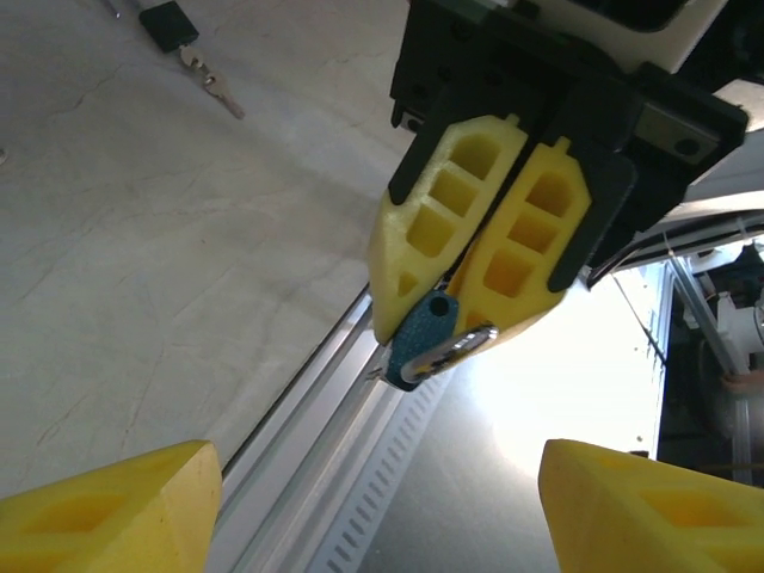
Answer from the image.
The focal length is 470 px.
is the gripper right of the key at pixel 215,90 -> yes
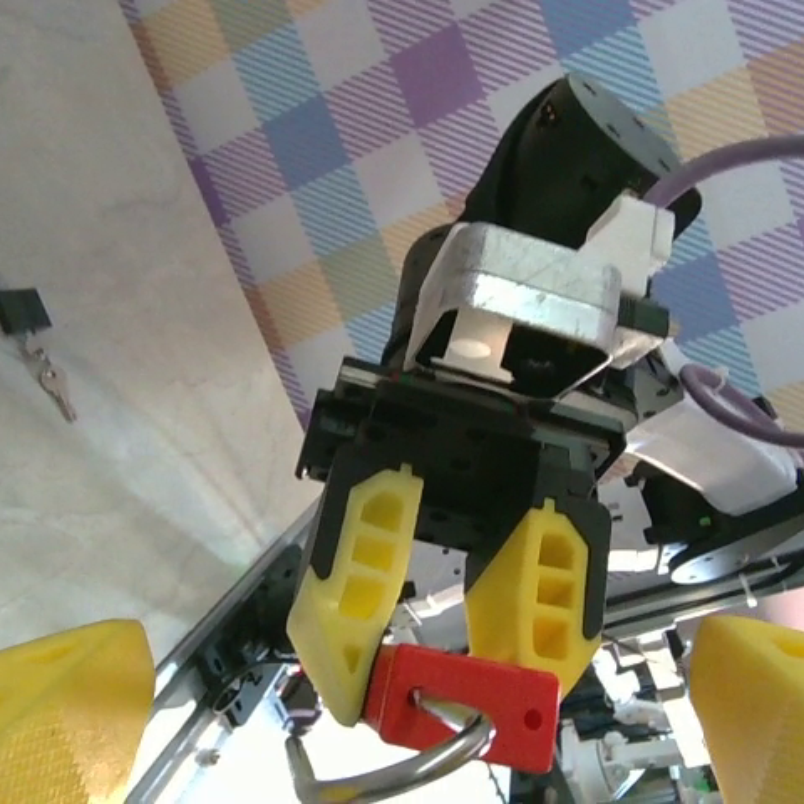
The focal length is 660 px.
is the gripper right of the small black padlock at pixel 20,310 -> yes
